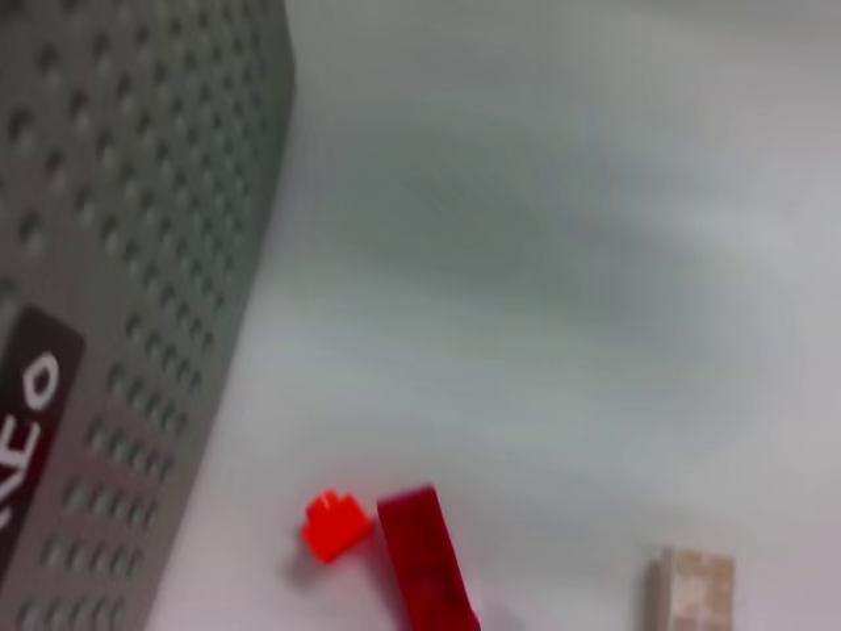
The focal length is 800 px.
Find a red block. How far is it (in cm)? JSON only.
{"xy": [422, 552], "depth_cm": 20.2}
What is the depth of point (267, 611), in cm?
20.4
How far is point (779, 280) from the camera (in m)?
0.231
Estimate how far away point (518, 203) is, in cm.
23.9
